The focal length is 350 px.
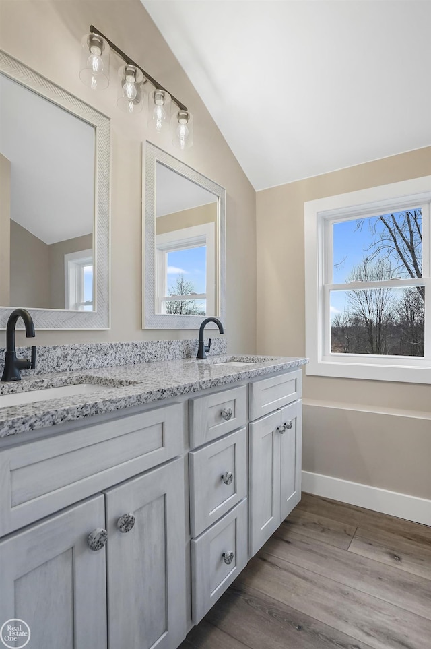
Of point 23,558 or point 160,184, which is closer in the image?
point 23,558

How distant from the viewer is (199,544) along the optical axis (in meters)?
1.15

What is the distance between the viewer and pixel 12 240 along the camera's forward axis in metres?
1.26

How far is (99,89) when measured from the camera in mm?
1502

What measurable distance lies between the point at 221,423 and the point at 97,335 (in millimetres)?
681

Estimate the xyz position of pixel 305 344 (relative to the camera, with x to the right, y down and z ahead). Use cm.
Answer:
(64, 14, 251)

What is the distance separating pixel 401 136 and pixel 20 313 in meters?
2.25

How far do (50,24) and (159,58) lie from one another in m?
0.67

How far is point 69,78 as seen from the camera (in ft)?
4.72

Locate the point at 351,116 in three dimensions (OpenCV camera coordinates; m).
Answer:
(0.81, -1.22, 2.08)

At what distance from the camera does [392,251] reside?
233cm

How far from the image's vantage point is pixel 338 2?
1.62 m

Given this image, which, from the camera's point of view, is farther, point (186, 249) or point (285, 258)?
point (285, 258)

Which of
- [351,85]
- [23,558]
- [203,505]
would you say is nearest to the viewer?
[23,558]

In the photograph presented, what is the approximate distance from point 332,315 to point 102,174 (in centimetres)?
175

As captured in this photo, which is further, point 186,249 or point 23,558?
point 186,249

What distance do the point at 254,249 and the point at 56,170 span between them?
1.64 metres

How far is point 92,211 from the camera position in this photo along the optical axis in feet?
5.04

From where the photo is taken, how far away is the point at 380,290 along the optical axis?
236 cm

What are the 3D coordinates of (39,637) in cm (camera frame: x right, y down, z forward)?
(-36, 64, 72)

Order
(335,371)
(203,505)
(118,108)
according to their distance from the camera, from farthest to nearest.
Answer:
(335,371)
(118,108)
(203,505)

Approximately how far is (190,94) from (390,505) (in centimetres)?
271

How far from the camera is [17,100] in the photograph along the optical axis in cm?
127
